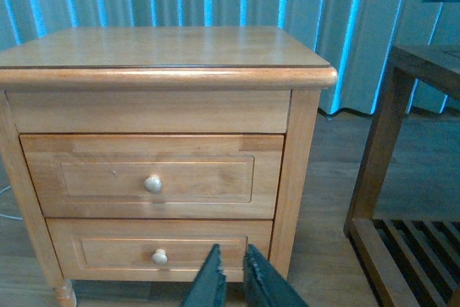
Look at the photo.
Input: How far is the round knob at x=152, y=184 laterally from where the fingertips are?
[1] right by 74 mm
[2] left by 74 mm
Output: [2]
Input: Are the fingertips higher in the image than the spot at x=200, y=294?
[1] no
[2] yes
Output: [2]
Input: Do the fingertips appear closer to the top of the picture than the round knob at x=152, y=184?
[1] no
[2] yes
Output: [1]
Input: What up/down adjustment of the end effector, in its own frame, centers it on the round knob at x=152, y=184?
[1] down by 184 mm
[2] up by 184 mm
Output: [1]
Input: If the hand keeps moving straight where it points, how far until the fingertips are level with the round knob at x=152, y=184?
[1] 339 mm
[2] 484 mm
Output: [1]
